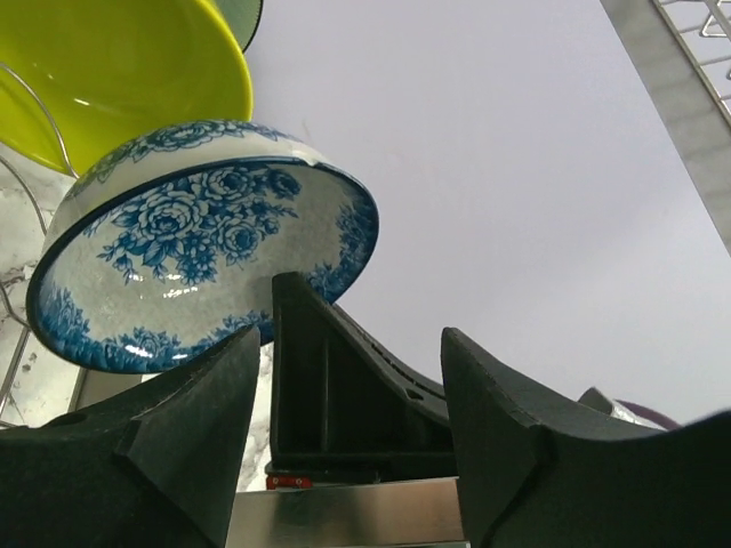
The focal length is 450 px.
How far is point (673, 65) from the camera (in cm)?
26.2
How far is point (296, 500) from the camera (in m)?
0.173
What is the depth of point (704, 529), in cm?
3.7
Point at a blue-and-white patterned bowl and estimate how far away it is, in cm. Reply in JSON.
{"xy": [166, 246], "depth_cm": 18.7}
